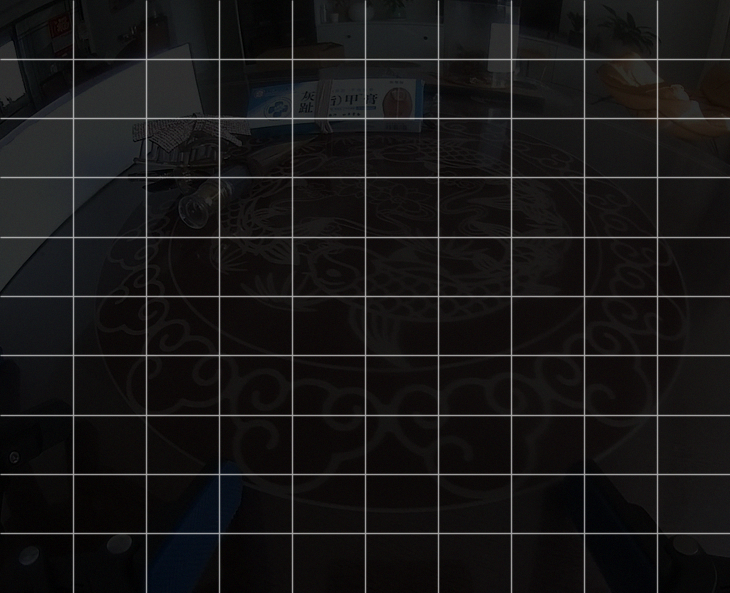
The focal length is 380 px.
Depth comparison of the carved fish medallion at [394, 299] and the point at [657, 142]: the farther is the point at [657, 142].
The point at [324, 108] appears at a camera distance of 27 centimetres.
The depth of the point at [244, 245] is 19 centimetres.
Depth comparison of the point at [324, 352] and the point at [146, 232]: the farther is the point at [146, 232].
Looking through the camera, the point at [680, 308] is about 15 centimetres away.
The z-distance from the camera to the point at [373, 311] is 15 centimetres.
